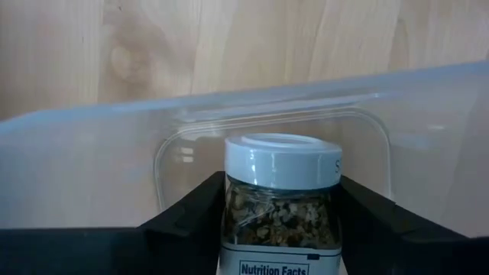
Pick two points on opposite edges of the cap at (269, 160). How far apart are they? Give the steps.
Actual size ≈ 3.8 cm
Endpoints: (224, 158), (340, 164)
Size in the image = √((340 − 224)² + (164 − 158)²) = 116 px
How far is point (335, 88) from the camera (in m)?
0.12
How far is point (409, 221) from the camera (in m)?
0.06
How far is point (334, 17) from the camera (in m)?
0.12
